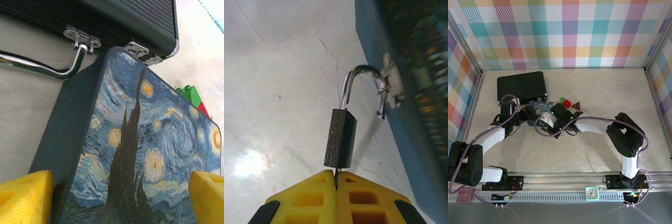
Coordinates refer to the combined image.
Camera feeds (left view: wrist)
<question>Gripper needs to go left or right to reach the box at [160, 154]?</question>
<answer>Right for the box at [160, 154].</answer>
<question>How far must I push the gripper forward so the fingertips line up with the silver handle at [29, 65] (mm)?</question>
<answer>81 mm more.</answer>
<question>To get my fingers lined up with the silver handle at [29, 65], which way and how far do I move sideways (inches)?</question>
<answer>2.9 in left, more or less.</answer>
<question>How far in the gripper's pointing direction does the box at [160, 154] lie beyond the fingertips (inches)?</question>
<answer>1.5 in in the pointing direction.</answer>
